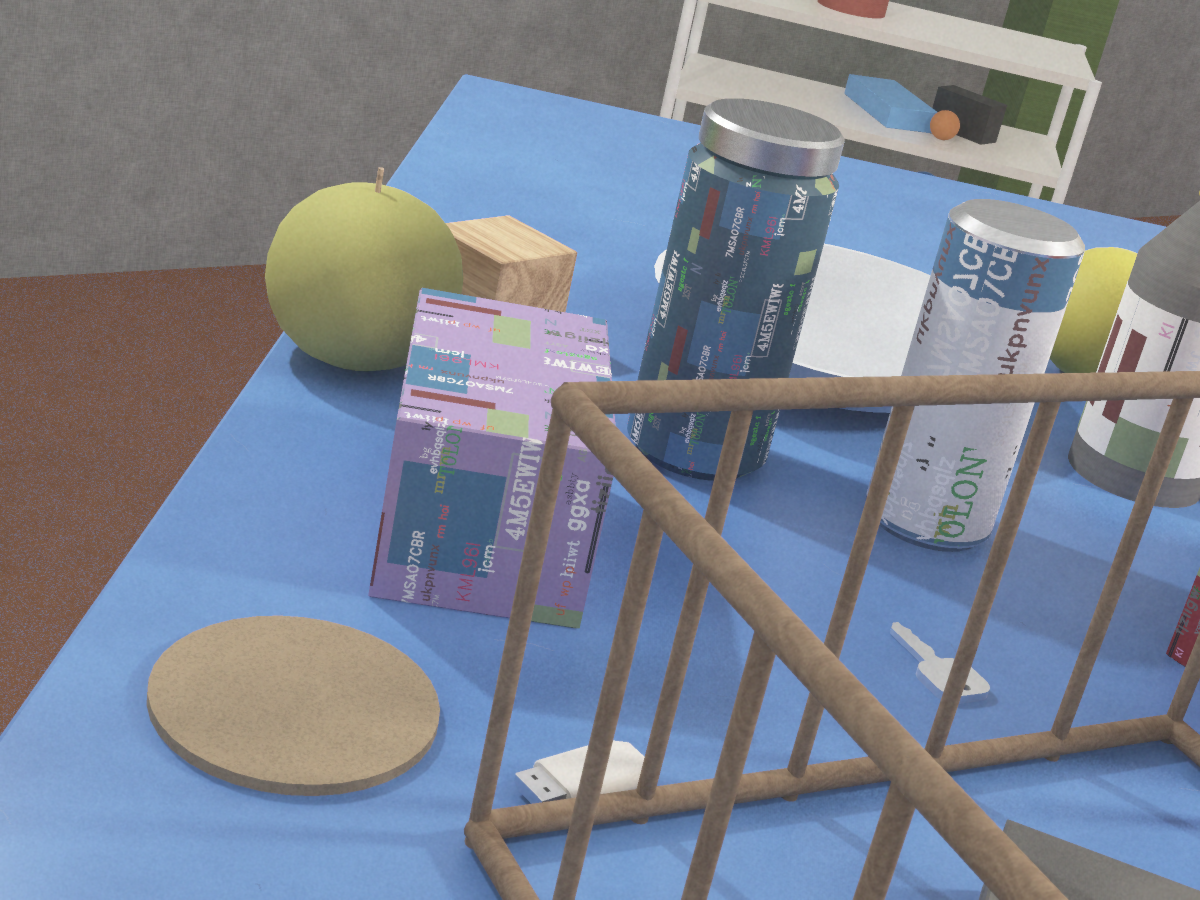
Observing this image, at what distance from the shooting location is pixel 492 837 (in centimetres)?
48.4

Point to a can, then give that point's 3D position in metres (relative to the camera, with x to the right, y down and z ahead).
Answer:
[978,330], at (0.143, -0.045, 0.673)

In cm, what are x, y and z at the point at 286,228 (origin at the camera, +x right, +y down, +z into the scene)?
(-12.9, -9.1, 73.4)

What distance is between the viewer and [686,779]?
543mm

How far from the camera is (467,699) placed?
558mm

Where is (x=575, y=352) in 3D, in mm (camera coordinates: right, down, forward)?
(-9, -36, 649)

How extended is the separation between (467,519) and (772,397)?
159 mm

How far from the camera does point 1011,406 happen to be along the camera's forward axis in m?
0.687

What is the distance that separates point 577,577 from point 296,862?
159 mm

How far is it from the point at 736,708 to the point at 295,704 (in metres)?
0.204

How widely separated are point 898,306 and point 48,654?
1.401 metres

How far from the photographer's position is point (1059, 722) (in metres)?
0.587

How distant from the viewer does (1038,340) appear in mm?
677

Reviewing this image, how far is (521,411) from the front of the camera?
1.949 ft

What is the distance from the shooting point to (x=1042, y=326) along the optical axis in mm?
674

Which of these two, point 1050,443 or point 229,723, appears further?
point 1050,443

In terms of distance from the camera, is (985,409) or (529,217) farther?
(529,217)

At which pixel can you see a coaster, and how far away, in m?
(292, 705), 0.530 m
